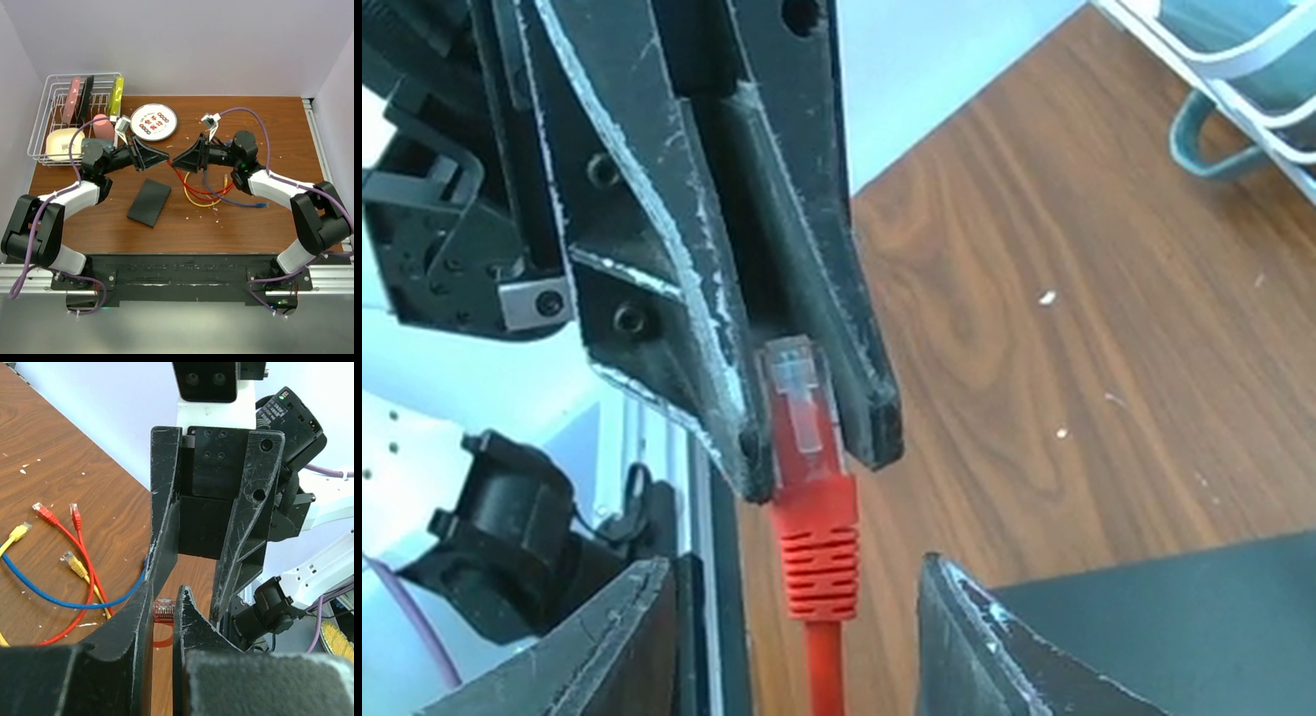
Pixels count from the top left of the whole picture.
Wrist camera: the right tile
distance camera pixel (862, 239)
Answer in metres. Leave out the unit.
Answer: 0.665
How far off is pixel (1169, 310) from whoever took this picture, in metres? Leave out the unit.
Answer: 0.447
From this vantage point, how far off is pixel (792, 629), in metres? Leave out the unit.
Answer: 0.484
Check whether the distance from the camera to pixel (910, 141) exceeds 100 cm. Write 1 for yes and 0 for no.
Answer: 0
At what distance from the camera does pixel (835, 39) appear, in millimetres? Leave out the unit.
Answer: 178
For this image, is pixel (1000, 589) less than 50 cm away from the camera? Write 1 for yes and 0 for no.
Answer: 1
